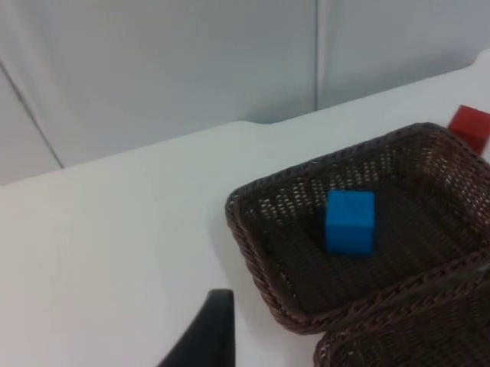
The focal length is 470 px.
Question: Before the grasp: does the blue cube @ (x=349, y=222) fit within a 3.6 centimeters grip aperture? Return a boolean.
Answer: false

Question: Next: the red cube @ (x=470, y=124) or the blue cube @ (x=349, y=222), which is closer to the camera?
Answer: the blue cube

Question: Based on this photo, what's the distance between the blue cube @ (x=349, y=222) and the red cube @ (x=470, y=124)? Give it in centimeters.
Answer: ~23.5 centimeters

